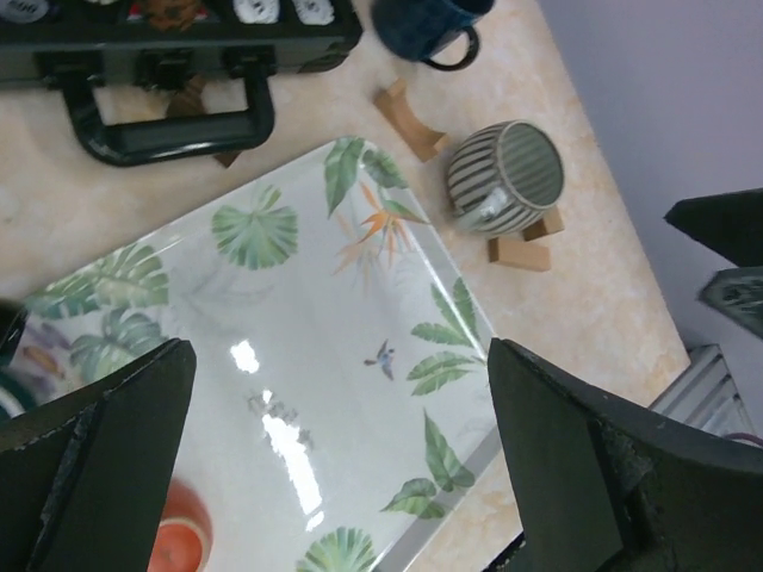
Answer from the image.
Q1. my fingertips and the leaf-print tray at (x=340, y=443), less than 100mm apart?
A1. No.

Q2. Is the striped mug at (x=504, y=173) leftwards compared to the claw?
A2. No.

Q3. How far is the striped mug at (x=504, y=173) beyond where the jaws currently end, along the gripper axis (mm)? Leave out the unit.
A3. 277

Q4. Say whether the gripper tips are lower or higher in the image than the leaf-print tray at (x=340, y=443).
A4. Higher.

